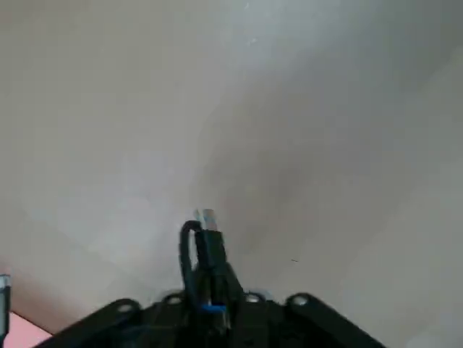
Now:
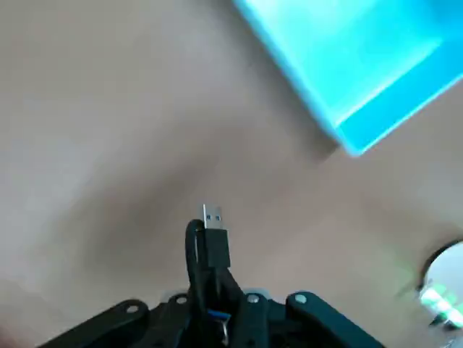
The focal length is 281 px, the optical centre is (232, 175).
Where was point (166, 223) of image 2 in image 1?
[280, 138]
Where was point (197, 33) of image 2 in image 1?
out of view
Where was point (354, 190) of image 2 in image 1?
out of view
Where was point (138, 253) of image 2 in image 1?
[249, 191]
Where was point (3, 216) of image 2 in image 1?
[85, 169]
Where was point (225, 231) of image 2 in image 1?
moved
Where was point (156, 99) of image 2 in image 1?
out of view
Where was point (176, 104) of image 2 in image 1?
out of view
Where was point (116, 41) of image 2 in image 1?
out of view
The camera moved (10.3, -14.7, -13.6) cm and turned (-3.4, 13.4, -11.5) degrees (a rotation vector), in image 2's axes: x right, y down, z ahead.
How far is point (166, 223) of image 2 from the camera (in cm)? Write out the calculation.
In image 1: (280, 138)
Lens distortion: small
Without the rotation = (280, 138) rotated by (3.4, -13.4, 11.5) degrees = (222, 125)
Parallax in y = 125 − 223 = -98 px
Pixels from centre = 125 − 175 = -50 px
Depth = (focal length × move down − pixels from centre × move ahead) ÷ parallax = (281 × (-14.7) − (-50) × (-13.6)) ÷ (-98) = (-4130.7 − 680) ÷ (-98) = -4810.7 ÷ (-98) = 49.1 cm
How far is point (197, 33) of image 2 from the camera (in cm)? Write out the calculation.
In image 1: out of view, so can't triangulate
Depth by eye ≈ 39.6 cm
